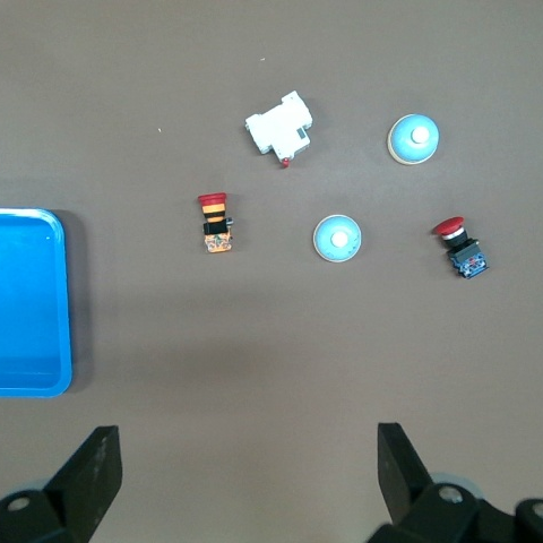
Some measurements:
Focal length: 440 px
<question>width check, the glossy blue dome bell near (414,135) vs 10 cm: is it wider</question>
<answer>No</answer>
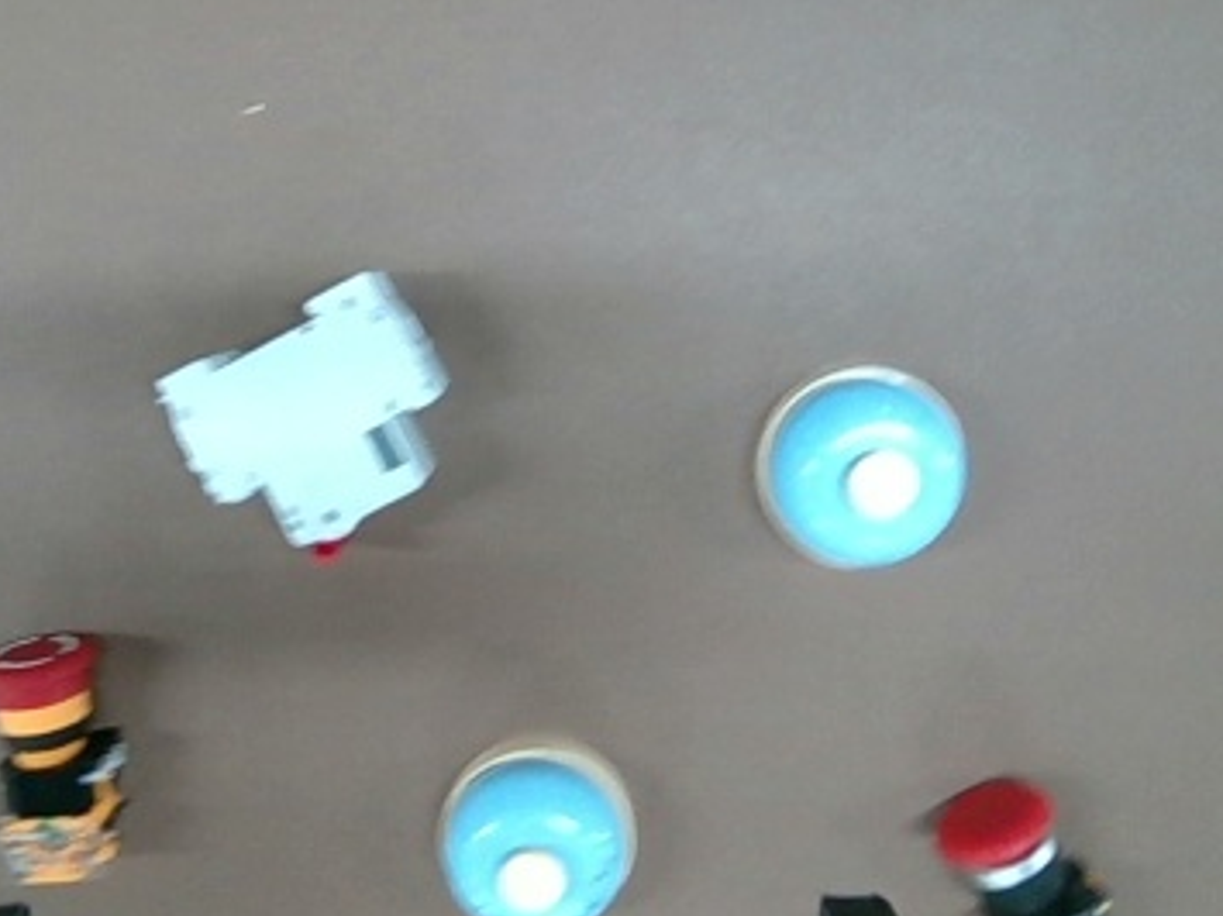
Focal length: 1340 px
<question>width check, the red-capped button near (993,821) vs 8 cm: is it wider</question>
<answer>No</answer>
